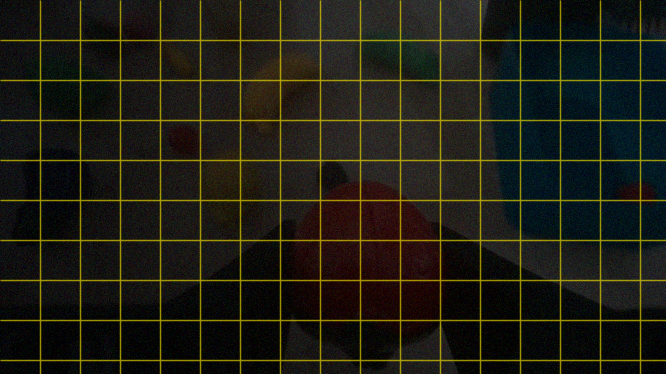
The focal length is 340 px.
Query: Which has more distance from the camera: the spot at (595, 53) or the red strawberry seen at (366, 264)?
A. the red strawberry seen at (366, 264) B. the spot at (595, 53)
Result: B
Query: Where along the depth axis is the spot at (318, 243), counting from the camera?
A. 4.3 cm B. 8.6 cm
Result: B
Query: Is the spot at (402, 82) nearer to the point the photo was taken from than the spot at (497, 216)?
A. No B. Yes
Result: A
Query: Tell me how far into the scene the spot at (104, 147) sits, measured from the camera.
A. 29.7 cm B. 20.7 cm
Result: A
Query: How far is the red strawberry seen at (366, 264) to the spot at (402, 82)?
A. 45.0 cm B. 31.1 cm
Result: B
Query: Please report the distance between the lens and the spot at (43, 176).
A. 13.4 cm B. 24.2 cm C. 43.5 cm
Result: B
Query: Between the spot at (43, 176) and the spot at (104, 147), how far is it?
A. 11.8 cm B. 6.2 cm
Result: B
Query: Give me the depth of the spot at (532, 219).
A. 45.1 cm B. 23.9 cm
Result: B
